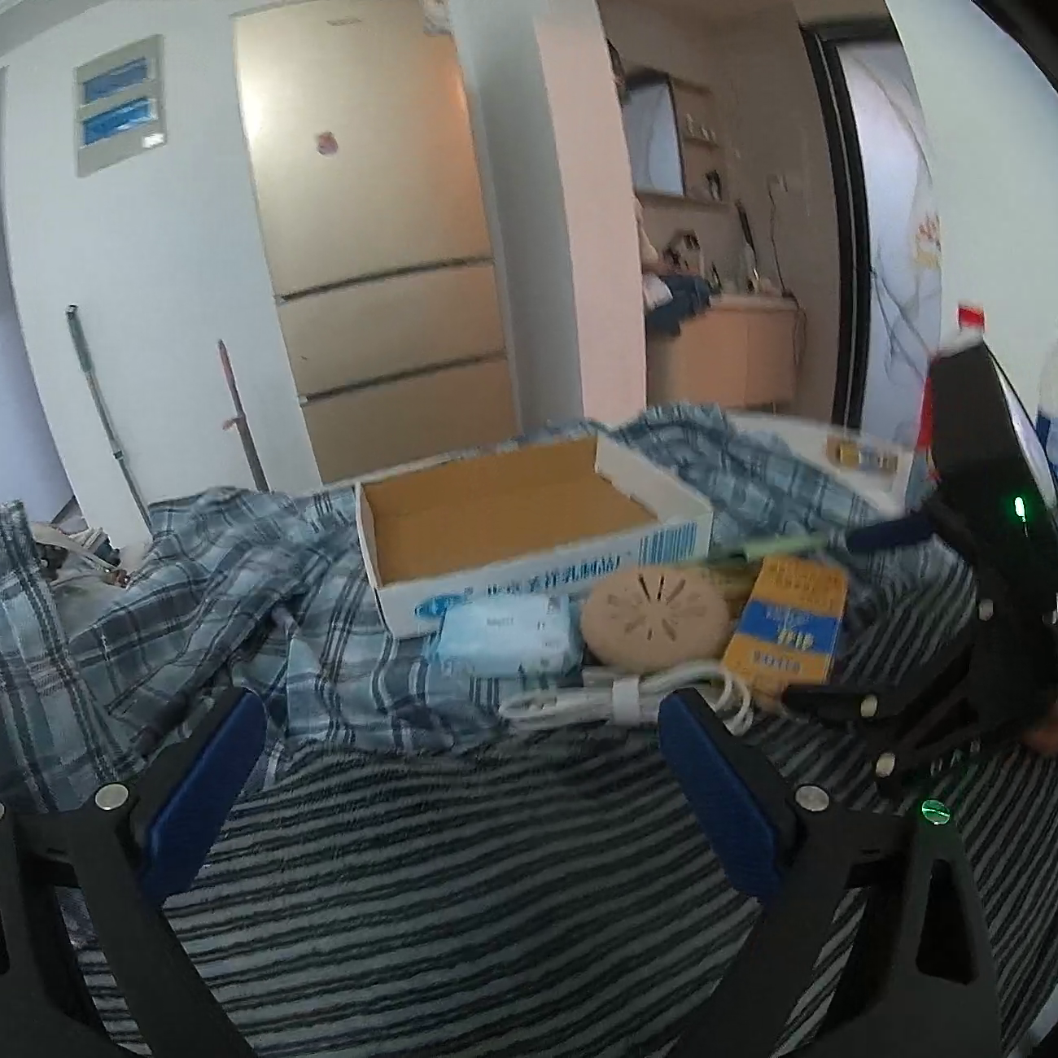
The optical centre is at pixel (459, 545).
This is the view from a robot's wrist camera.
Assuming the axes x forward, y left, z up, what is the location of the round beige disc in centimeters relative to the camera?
[24.5, -10.0, -3.7]
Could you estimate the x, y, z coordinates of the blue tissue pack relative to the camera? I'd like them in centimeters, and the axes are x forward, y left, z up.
[26.4, -2.7, -5.1]
